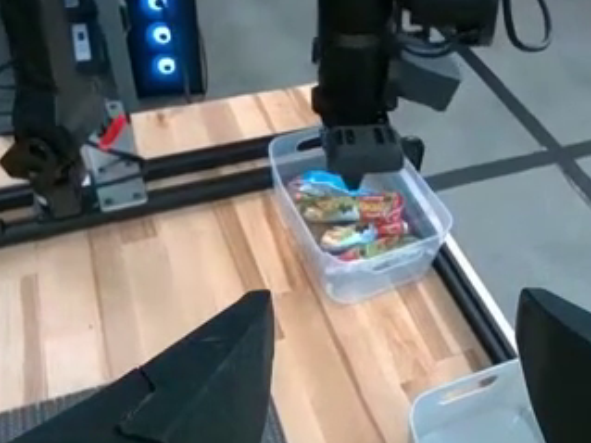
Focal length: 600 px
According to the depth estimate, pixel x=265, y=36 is 259.7 cm from the camera.
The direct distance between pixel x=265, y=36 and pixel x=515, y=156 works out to 118.3 cm.
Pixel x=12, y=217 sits 69.3 cm from the camera.
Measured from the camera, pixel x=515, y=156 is 210.0 cm away.
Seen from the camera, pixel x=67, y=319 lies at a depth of 61.9 cm.
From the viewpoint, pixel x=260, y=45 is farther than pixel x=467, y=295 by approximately 190.7 cm.
